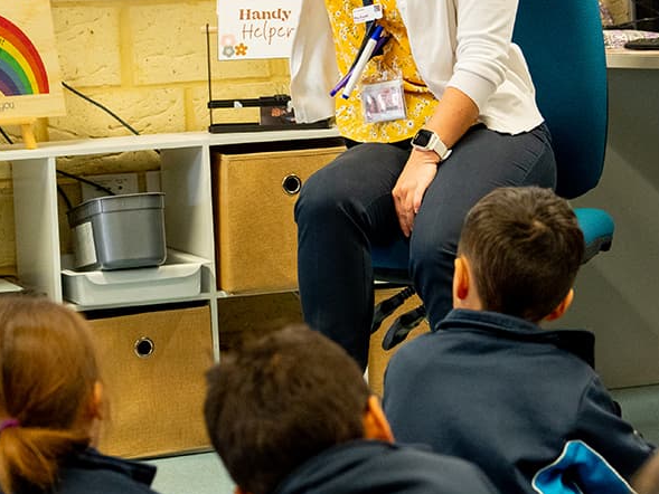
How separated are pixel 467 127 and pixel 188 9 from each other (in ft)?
3.92

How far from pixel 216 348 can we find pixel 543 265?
1594 millimetres

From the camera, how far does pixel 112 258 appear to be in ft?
11.9

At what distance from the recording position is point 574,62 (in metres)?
3.31

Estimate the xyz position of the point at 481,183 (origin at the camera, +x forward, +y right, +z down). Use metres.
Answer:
(2.93, 0.25, -0.10)

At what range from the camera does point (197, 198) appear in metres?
3.76

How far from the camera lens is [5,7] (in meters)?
3.74

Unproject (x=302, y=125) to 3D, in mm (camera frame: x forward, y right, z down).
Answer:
(3782, -56, -256)

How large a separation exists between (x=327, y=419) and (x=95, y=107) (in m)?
2.45

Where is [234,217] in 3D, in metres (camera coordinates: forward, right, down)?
(3.69, -0.19, -0.06)

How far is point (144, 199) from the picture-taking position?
11.9ft

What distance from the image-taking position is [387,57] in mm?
3228

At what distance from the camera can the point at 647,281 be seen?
410 centimetres

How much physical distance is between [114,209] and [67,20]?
575 millimetres

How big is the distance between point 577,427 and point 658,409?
168cm

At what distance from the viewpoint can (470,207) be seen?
112 inches

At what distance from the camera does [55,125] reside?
3.98m
